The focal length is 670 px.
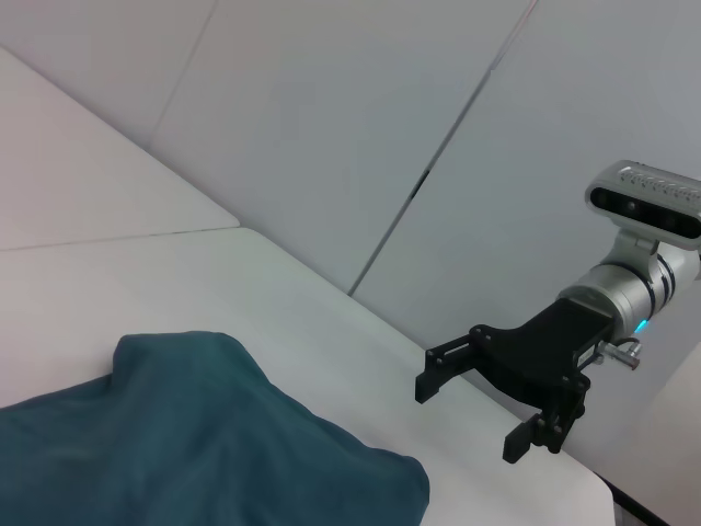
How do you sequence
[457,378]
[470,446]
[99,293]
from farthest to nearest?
[457,378], [470,446], [99,293]

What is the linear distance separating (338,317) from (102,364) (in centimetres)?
38.5

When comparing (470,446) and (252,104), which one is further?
(252,104)

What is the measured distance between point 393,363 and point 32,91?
2.133ft

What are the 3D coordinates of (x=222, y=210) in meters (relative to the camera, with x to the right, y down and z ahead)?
(-0.173, -0.081, 0.960)

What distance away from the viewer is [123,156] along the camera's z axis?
936 mm

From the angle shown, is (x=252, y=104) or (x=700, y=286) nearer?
(x=700, y=286)

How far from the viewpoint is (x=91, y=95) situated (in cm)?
104.5

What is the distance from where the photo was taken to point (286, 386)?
0.61 meters

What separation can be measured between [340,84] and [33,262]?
482mm

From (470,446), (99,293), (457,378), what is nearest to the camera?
(99,293)

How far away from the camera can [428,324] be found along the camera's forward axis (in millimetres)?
896

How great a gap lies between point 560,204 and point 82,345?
57.1 centimetres

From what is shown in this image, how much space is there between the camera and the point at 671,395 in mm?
821

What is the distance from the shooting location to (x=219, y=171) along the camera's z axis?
982 millimetres

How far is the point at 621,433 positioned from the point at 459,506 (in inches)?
13.44

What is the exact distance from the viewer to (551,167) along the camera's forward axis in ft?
2.66

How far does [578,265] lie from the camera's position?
819mm

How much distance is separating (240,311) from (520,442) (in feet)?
1.09

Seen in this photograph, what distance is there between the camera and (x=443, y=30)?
83.4 centimetres

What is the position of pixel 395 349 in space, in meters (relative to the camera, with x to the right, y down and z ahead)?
(0.066, 0.103, 0.840)

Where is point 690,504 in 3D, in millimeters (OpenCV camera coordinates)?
(427, 293, 828)

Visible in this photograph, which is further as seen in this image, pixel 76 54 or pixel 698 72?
pixel 76 54
